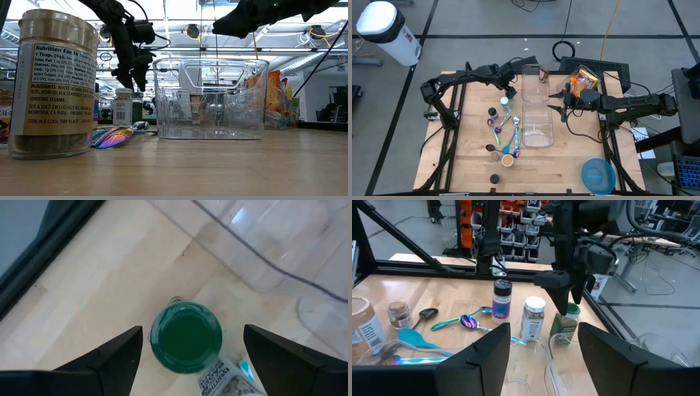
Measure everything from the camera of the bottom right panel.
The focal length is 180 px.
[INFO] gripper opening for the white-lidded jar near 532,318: 48 millimeters
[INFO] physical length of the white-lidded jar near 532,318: 109 millimeters
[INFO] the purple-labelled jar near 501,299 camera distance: 422 millimeters
